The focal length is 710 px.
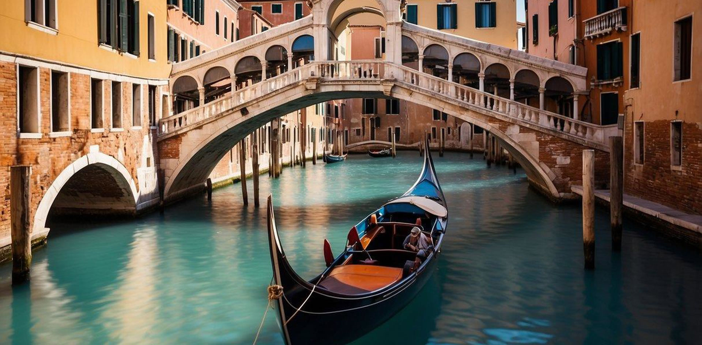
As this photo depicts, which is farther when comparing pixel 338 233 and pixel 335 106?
pixel 335 106

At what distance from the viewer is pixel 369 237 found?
8016 mm

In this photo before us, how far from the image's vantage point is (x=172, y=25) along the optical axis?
14820 millimetres

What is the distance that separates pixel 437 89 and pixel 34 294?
8997mm

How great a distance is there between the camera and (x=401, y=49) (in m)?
15.1

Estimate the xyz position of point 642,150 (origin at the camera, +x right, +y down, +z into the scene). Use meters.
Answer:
(4.70, -0.36, 11.48)

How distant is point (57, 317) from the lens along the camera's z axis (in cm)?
668

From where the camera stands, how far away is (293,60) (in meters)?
16.3

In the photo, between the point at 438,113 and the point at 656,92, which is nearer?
the point at 656,92

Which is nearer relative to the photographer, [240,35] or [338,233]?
[338,233]

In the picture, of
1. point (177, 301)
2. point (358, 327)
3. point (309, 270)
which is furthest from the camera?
point (309, 270)

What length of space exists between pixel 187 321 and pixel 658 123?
7561 mm

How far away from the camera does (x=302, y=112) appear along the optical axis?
28.3 m

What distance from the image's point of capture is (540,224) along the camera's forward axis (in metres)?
11.9

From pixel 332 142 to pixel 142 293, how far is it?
92.7 ft

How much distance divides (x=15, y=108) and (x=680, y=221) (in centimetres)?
822

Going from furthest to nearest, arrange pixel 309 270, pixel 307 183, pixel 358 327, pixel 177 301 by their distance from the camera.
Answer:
pixel 307 183
pixel 309 270
pixel 177 301
pixel 358 327

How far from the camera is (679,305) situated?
6.77 meters

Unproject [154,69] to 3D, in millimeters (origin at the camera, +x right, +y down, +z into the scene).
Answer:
(-3732, -1962, 13539)

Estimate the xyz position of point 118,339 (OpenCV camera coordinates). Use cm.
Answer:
(-197, 141, 603)

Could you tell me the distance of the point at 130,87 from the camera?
12.2 metres

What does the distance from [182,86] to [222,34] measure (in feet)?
17.6

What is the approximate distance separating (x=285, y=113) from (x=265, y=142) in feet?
22.4
